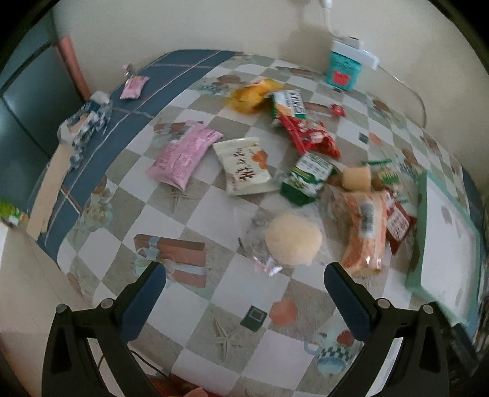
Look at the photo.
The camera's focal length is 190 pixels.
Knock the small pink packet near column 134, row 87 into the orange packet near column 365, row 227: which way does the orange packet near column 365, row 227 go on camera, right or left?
right
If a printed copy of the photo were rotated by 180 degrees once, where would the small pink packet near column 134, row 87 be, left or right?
right
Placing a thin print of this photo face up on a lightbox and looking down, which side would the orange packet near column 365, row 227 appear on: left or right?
right
